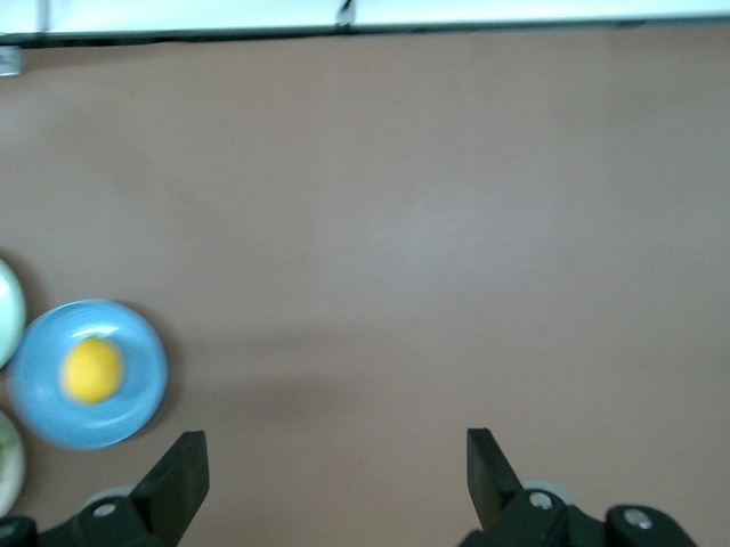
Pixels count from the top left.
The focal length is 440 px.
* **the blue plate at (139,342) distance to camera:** 61cm
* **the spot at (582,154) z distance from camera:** 61cm
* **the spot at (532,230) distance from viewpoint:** 61cm
